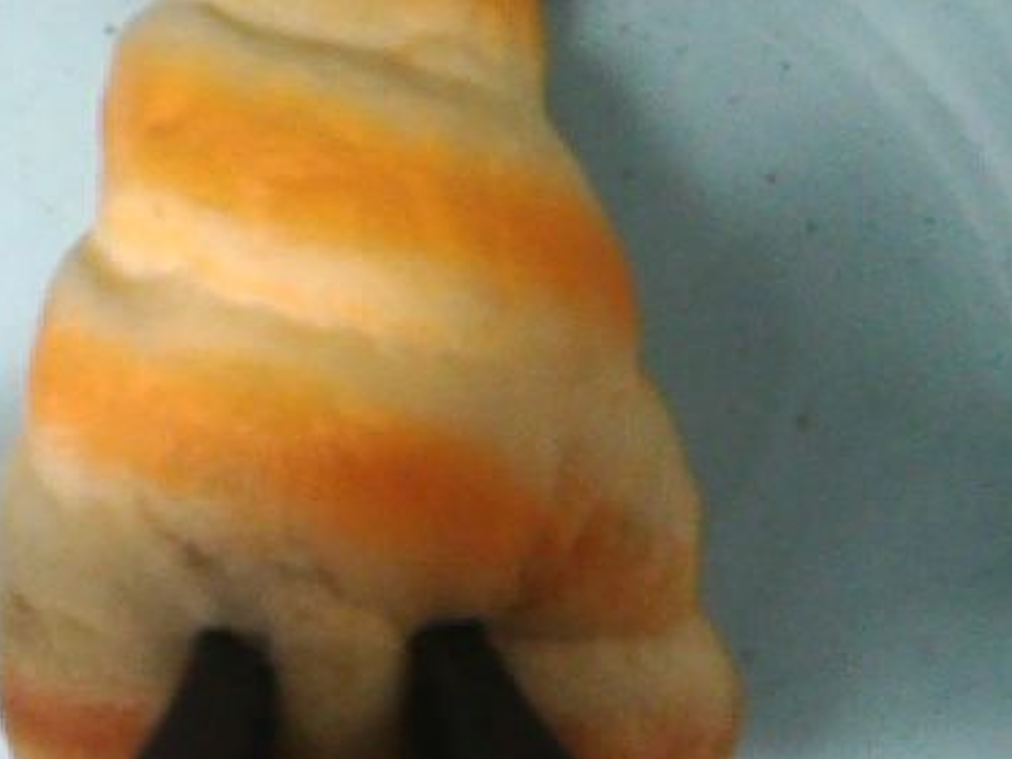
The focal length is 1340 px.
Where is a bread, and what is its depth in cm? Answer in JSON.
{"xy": [344, 406], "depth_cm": 10.6}
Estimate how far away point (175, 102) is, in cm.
11.6
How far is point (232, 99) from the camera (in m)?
0.115
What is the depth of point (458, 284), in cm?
11.1
